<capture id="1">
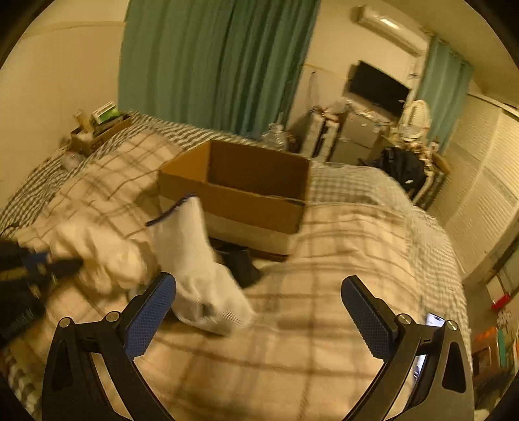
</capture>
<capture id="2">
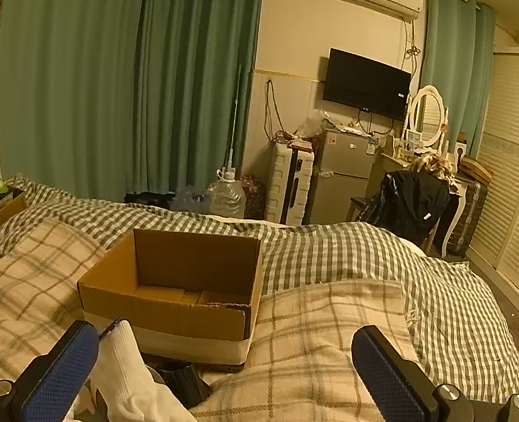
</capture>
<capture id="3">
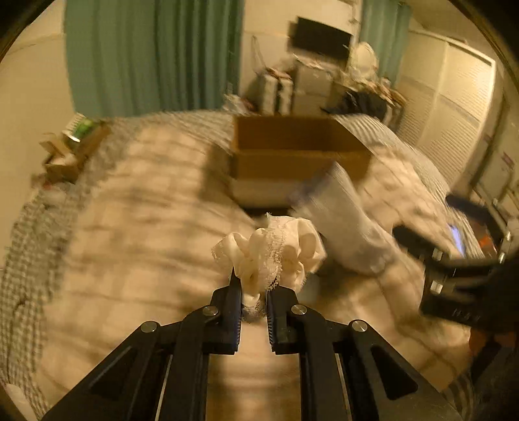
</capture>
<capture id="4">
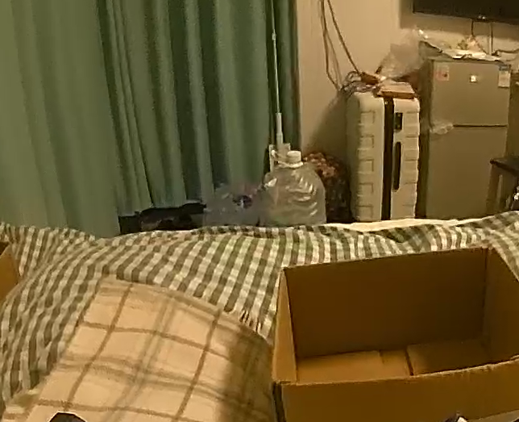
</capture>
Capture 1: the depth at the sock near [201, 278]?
Approx. 14.6cm.
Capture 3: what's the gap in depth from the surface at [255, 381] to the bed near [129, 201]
Approx. 12.6cm.
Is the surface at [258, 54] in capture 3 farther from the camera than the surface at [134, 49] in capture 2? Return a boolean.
False
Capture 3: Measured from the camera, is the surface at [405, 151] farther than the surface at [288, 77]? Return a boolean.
False
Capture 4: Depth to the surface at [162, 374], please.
Approx. 41.6cm.
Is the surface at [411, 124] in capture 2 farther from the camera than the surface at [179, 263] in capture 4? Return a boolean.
True
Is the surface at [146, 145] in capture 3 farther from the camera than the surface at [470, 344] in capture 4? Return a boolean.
False
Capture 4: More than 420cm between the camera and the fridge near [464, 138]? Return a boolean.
False
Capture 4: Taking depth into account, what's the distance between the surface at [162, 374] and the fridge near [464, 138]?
Approx. 202.9cm.
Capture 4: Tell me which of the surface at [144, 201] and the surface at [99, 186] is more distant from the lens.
The surface at [144, 201].
